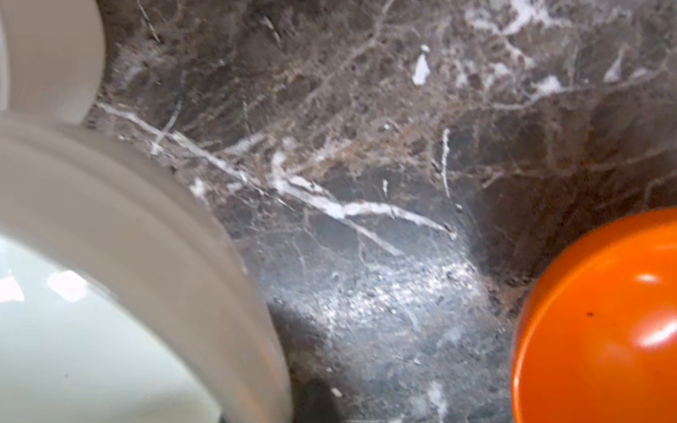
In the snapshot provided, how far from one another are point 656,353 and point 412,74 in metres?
0.135

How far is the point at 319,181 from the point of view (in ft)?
0.748

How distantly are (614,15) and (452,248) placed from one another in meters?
0.106

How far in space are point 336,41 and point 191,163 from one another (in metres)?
0.086

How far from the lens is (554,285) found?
0.173 metres

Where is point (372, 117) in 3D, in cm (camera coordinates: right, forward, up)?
(1.4, 21.6, 3.8)

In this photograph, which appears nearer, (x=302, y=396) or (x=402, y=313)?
(x=302, y=396)

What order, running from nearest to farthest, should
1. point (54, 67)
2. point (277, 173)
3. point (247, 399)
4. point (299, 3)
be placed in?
point (247, 399), point (54, 67), point (299, 3), point (277, 173)

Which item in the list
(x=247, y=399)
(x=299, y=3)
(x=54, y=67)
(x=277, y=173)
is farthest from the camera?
(x=277, y=173)

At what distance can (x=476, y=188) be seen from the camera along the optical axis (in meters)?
0.221

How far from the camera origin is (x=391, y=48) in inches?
8.09

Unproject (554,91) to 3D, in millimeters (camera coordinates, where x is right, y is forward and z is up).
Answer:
(83, 205, 45)

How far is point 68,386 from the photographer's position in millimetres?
127

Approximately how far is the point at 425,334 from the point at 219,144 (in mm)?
122

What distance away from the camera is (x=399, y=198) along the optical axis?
8.91 inches

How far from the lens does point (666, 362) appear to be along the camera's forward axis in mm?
218

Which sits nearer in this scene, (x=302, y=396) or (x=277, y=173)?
(x=302, y=396)

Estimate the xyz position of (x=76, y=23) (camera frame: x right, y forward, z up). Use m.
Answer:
(-0.103, 0.180, 0.068)

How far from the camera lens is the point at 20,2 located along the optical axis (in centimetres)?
14.8

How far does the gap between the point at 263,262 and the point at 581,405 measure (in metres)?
0.135

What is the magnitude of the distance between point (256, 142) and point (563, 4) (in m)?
0.133

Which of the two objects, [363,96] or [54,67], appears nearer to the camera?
[54,67]

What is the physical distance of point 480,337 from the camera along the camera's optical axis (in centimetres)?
24.4
